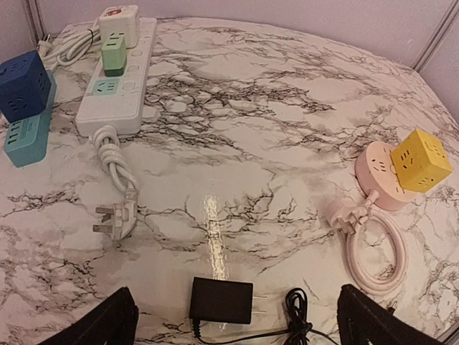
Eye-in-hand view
To aim at the yellow cube plug located at (419, 159), where should the TCP go, across and up or down? Answer: 22.8 centimeters to the right and 0.7 centimeters up, roughly.
remaining end effector advance to the yellow cube plug located at (419, 159)? Answer: Roughly 16.5 centimeters.
Along the gripper's forward direction, how far do the fingertips have left to the pink round socket hub located at (375, 172)? Answer: 19.0 centimeters in the pointing direction.
Give the horizontal offset in the image from the fingertips to the pink round socket hub located at (375, 172). Answer: My estimate is 17.9 centimeters to the right.
